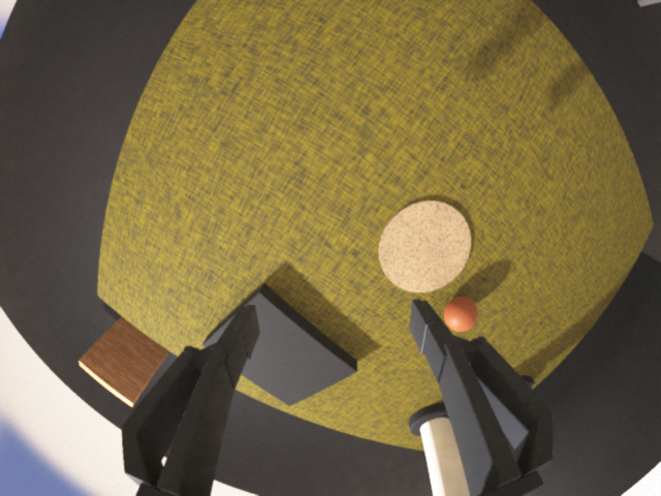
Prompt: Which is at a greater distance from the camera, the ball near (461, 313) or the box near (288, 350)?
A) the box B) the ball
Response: A)

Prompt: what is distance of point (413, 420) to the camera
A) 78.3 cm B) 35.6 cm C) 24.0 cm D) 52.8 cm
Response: B)

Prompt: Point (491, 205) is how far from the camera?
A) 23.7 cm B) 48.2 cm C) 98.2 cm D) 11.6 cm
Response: A)

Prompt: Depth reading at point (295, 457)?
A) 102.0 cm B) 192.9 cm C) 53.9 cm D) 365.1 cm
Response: B)

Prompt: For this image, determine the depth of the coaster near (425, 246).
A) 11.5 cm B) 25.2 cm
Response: B)

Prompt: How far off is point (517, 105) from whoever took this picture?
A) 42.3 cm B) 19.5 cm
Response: B)

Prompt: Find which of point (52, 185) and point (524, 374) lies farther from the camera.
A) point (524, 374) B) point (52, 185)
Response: B)

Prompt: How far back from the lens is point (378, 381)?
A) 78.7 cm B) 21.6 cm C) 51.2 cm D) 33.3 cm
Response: D)

